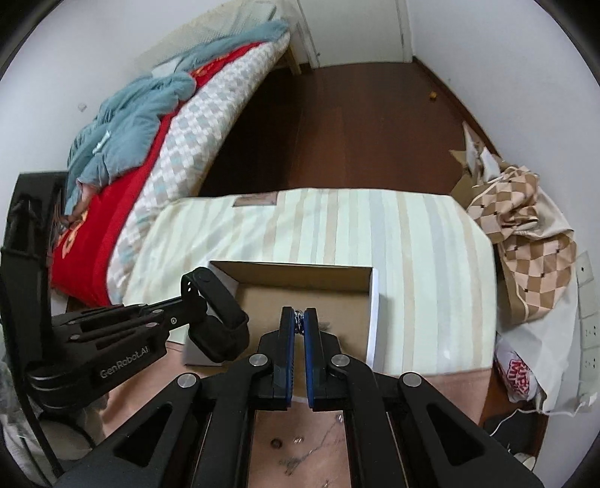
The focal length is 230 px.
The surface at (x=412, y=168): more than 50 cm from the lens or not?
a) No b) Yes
b
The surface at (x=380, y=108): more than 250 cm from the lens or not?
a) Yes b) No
b
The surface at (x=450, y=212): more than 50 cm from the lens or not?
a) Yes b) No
b
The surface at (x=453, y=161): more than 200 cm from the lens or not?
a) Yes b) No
b
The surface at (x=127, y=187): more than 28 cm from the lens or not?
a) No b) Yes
b
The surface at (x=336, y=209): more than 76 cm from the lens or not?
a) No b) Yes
a
